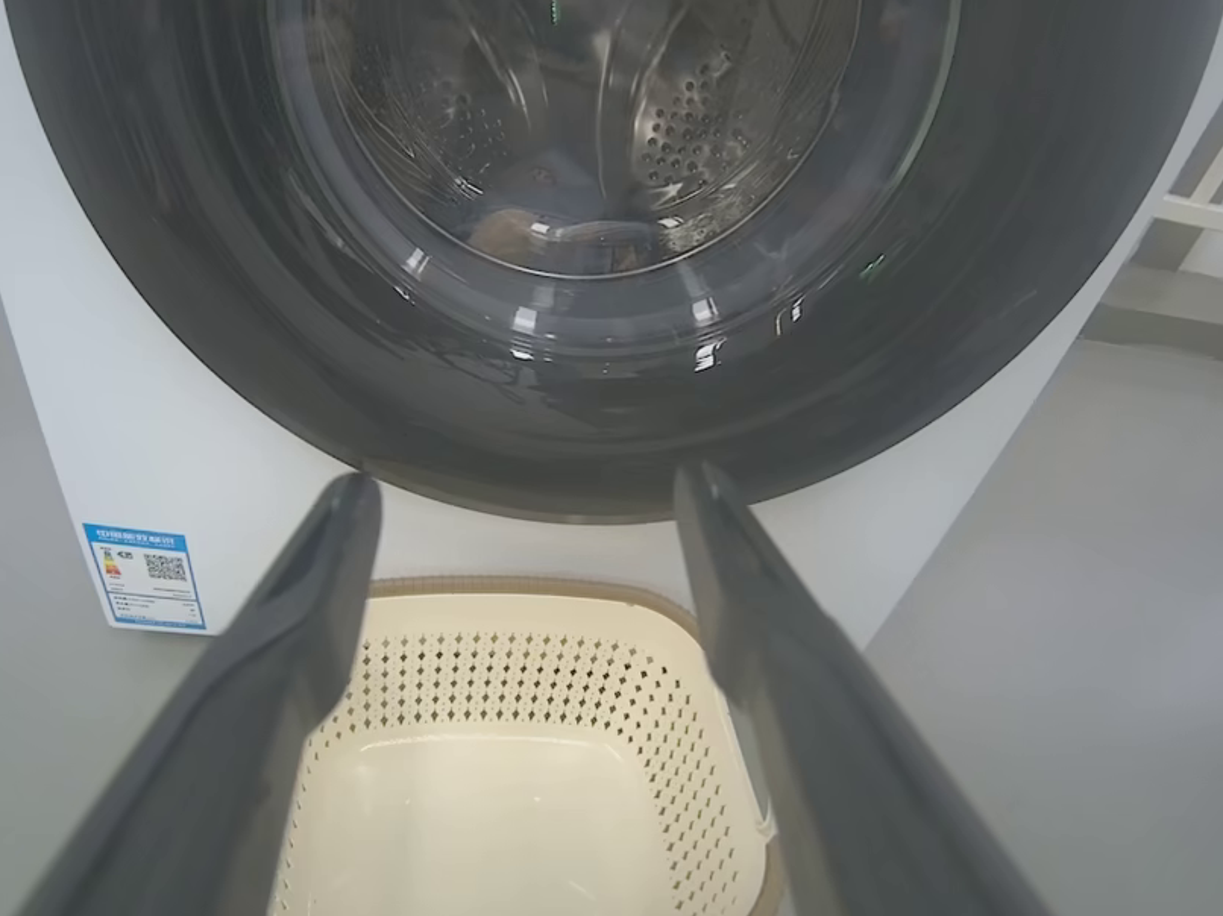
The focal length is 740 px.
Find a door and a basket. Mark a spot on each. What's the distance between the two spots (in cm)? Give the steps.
Door: pixel (157, 207), depth ≈ 30.6 cm
Basket: pixel (513, 607), depth ≈ 47.5 cm
Difference in the image plane ≈ 26.5 cm
Depth difference = 47.5 - 30.6 = 16.9 cm
Distance = √(difference in the image plane² + depth difference²) = √(26.5² + 16.9²) = 31.4 cm
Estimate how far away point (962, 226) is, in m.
0.319
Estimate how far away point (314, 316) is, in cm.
34.6
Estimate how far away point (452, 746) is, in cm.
51.3
